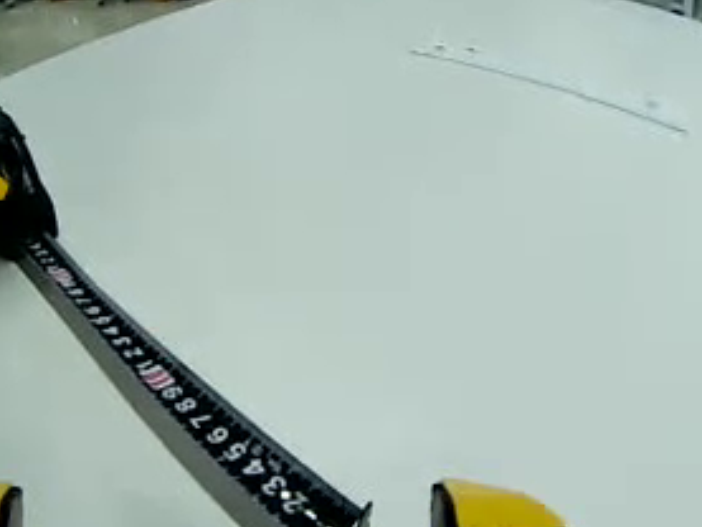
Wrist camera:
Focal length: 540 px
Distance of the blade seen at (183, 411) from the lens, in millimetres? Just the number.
189
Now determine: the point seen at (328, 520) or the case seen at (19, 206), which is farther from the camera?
case
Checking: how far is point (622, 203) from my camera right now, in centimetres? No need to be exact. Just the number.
32
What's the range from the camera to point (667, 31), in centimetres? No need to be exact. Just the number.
68
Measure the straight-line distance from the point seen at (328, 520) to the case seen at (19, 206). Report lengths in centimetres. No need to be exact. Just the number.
25
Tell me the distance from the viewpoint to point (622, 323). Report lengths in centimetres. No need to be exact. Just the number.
24
